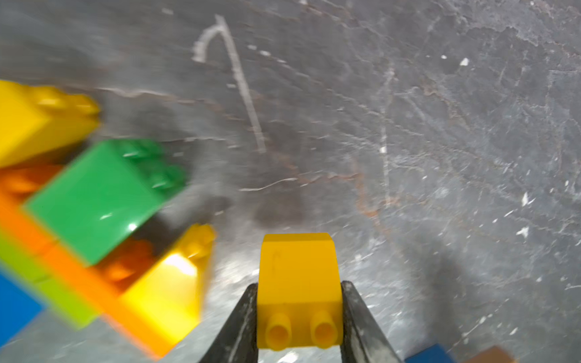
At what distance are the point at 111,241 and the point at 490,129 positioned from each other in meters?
0.225

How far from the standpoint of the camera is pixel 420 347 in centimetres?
16.7

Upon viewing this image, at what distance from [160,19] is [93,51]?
34 mm

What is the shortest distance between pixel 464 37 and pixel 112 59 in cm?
20.3

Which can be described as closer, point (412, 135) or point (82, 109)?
point (82, 109)

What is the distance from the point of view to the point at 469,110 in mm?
145

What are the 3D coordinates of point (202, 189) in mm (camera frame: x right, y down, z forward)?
(-48, 4, 125)

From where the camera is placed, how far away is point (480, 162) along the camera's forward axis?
5.98 inches

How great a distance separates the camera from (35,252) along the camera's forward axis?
87 mm

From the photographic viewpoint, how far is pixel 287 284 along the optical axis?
0.269 ft

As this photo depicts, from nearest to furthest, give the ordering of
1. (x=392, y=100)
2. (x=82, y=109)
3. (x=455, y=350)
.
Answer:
(x=82, y=109)
(x=392, y=100)
(x=455, y=350)

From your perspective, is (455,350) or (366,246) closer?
(366,246)

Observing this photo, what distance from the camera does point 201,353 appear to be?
14.0cm

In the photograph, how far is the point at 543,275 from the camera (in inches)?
7.01

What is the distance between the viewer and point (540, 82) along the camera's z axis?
0.494 feet

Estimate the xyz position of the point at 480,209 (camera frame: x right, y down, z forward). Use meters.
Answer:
(0.138, 0.019, 0.158)

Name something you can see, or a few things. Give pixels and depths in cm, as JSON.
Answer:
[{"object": "yellow brick", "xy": [297, 258], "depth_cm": 8.7}]

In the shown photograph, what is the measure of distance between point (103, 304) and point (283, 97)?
0.119 meters
